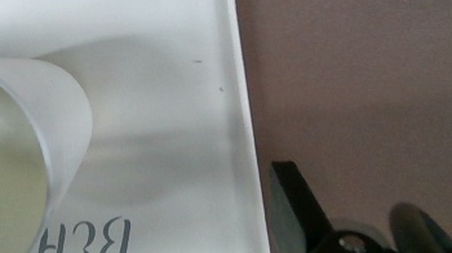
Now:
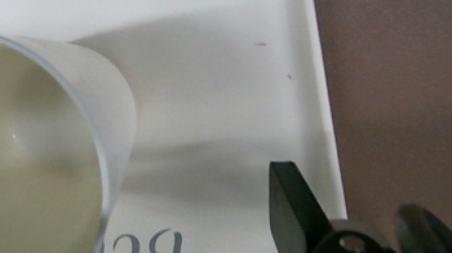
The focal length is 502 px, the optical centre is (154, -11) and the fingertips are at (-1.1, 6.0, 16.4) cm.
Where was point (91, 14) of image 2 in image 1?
[54, 33]
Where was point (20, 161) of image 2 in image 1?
out of view
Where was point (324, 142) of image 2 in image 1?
[247, 144]
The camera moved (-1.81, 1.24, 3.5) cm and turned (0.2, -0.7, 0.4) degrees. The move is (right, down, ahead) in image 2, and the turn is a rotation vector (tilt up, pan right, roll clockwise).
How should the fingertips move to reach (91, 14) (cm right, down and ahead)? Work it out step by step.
Match in image 1: (54, 33)
Lens distortion: small
Without the rotation = (54, 33) rotated by (-0.2, 0.7, -0.4) degrees = (61, 35)
Disparity in x = 61 − 91 = -30 px
Pixels from centre = 61 − 154 = -93 px
Depth = (focal length × move right − pixels from centre × move ahead) / disparity = (502 × (-1.81) − (-93) × 3.5) / (-30) = (-908.62 − (-325.5)) / (-30) = -583.12 / (-30) = 19.4 cm
Right of the camera = (x − centre x) × depth / focal length = (91 − 154) × 19.4 / 502 = -2.4 cm
Down from the camera = (y − centre y) × depth / focal length = (14 − (-11)) × 19.4 / 502 = 1.0 cm
Offset = (right, down, depth) − fingertips = (-2.4, 1.0, 19.4) − (-1.1, 6.0, 16.4) = (-1.3, -5.0, 3.0) cm
Would closing now pinch that exact spot? no
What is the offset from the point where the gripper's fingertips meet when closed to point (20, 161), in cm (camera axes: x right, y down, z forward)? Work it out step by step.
Match in image 1: out of view, so can't triangulate
Estimated depth ≈ 19.7 cm
Right of the camera = (x − centre x) × depth / focal length = (20 − 154) × 19.7 / 502 = -5.3 cm
Down from the camera = (y − centre y) × depth / focal length = (161 − (-11)) × 19.7 / 502 = 6.7 cm
Offset = (right, down, depth) − fingertips = (-5.3, 6.7, 19.7) − (-1.1, 6.0, 16.4) = (-4.2, 0.7, 3.3) cm
Would closing now pinch that exact spot? no
